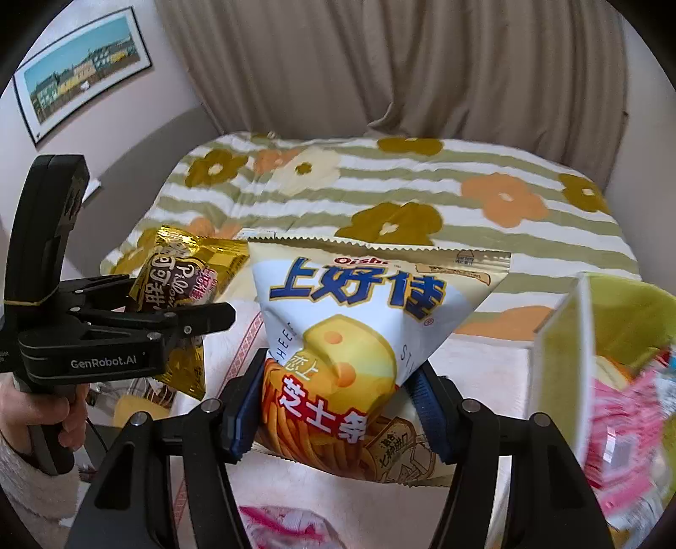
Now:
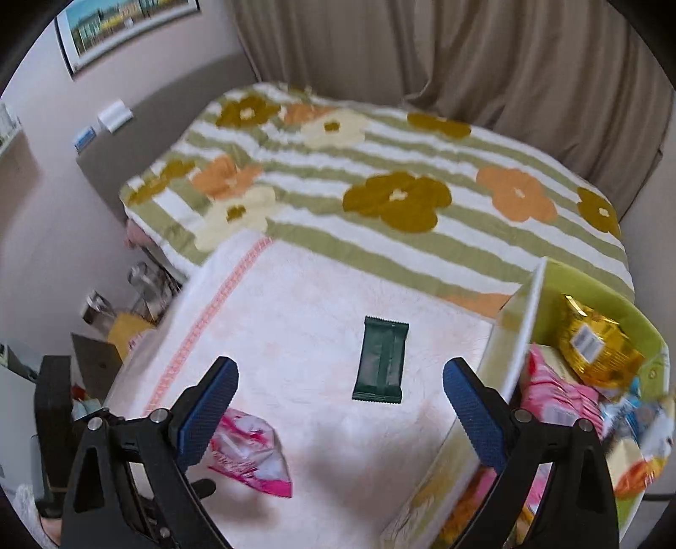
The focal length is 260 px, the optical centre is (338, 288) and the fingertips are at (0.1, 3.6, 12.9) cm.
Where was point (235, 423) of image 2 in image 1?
[280, 523]
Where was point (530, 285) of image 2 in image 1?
[575, 307]
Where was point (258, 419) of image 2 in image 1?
[305, 513]
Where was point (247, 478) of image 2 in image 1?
out of view
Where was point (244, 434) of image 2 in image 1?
[295, 533]
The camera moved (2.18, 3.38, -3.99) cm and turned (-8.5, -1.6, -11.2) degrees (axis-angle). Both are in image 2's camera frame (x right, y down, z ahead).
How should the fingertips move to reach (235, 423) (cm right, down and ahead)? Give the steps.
In image 1: (280, 523)
Lens distortion: too large to triangulate
Depth: about 23.1 cm
Right of the camera: about -10.8 cm
Down from the camera: about 14.1 cm
From the fingertips = (right, down, depth) - fingertips = (-10.8, 14.1, 23.1) - (0.1, 3.6, 12.9) = (-10.9, 10.5, 10.2) cm
Between the fingers? no
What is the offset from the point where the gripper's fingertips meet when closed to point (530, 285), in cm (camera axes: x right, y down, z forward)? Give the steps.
In image 1: (575, 307)
Lens distortion: too large to triangulate
Depth: about 17.1 cm
Right of the camera: about 15.8 cm
Down from the camera: about -0.3 cm
From the fingertips = (right, down, depth) - fingertips = (15.8, -0.3, 17.1) - (0.1, 3.6, 12.9) = (15.7, -3.9, 4.2) cm
Between the fingers? no
